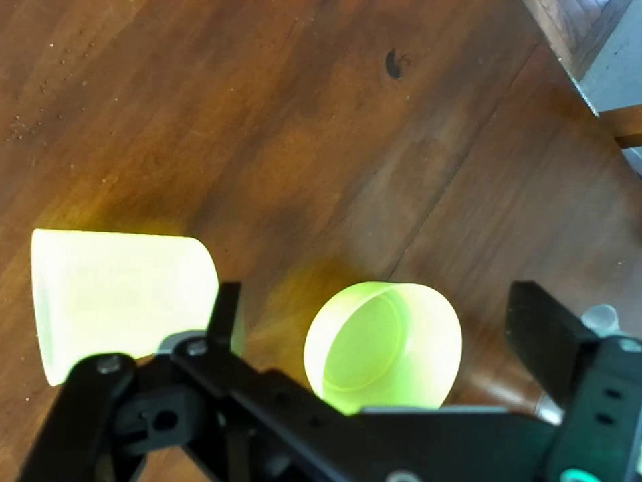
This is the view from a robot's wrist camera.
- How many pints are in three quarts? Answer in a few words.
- Six pints
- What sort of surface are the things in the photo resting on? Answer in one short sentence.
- They are on a brown wooden surface.
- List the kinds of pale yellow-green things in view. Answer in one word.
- Cups
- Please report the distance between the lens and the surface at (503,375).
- 18.7 inches
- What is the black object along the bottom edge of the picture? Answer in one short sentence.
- It is part of a gripper.
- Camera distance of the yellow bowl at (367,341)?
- 15.2 inches
